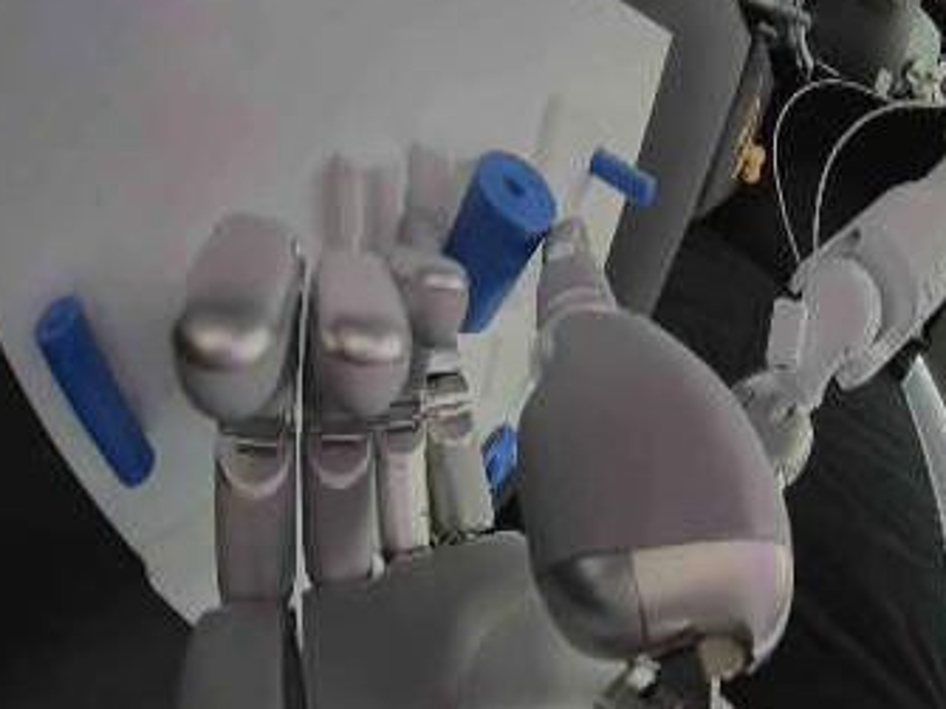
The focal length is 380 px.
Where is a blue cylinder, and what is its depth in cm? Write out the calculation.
Location: (504, 213)
Edge pixels: (454, 229), (530, 259)
Size in the image = √((530 − 454)² + (259 − 229)²) = 82 px
Physical size ≈ 3.0 cm
Depth = focal length × physical size / size in the image = 380 × 3.0 / 82 = 13.9 cm
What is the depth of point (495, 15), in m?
0.13
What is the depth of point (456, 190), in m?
0.16
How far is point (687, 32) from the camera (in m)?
0.28
